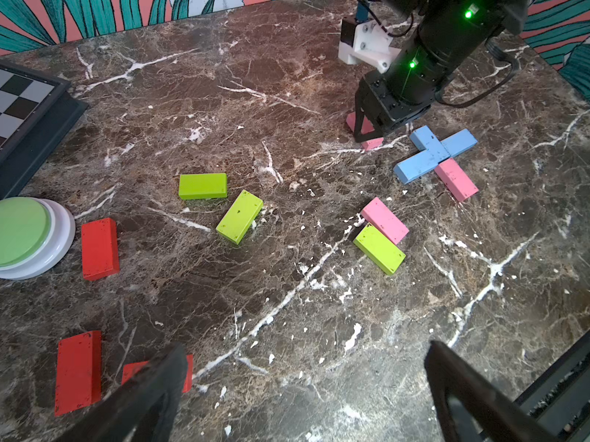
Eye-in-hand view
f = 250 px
Q: Camera distance of pixel (254, 52)?
A) 80.5 centimeters B) 43.5 centimeters
A: B
Q: Please report the distance between the lens and pixel (589, 158).
A) 156.9 centimeters B) 40.8 centimeters C) 20.8 centimeters D) 80.0 centimeters
A: B
Q: Compute the depth of pixel (86, 37) in camera coordinates.
A) 44.2 centimeters B) 80.1 centimeters
A: A
Q: When you look at this photo, can you tell me which of the two, pixel (181, 425) or pixel (496, 355), is positioned farther away from the camera that took it?
A) pixel (496, 355) B) pixel (181, 425)
A: A
Q: closer one? pixel (555, 236) / pixel (507, 148)
A) pixel (555, 236) B) pixel (507, 148)
A: A
Q: Please determine how far apart pixel (507, 148) and pixel (181, 425) are.
A) 9.2 centimeters B) 17.0 centimeters C) 58.0 centimeters D) 31.4 centimeters
A: C
